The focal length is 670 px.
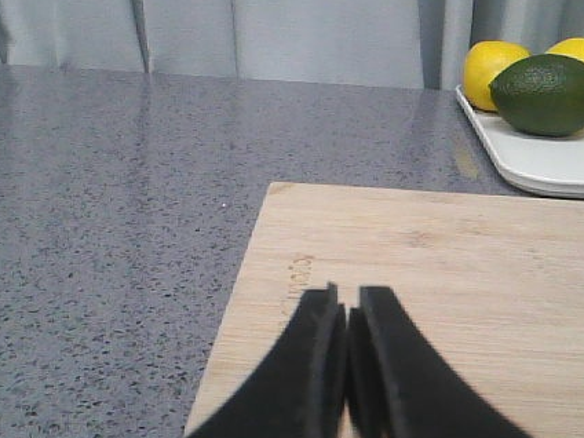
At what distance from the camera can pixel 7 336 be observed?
280 mm

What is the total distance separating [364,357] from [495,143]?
44.0 centimetres

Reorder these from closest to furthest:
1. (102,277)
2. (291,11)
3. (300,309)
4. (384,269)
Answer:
(300,309) < (384,269) < (102,277) < (291,11)

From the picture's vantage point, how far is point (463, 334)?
0.842ft

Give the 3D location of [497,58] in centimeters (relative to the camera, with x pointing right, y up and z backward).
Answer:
(17.8, 13.9, -56.8)

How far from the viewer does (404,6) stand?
65.1 centimetres

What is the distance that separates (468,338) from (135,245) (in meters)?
0.178

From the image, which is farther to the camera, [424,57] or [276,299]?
[424,57]

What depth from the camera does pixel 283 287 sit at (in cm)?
28.3

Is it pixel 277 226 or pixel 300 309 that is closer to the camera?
pixel 300 309

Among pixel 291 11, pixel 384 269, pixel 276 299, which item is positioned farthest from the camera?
pixel 291 11

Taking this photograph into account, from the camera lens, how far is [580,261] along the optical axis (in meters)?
0.312

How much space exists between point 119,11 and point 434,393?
2.125ft

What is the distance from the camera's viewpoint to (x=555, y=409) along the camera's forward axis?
22.0 cm

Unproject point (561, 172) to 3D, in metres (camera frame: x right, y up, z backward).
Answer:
(0.189, 0.032, -0.461)

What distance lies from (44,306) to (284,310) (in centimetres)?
10.6

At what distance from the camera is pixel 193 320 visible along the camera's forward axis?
0.955 feet

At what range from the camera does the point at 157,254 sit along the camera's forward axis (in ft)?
1.129

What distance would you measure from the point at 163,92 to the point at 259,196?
0.840 ft

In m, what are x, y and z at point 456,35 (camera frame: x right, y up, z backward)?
(0.166, 0.185, -0.661)

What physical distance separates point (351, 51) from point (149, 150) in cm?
27.7

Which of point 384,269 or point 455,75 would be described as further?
point 455,75

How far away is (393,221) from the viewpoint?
346mm
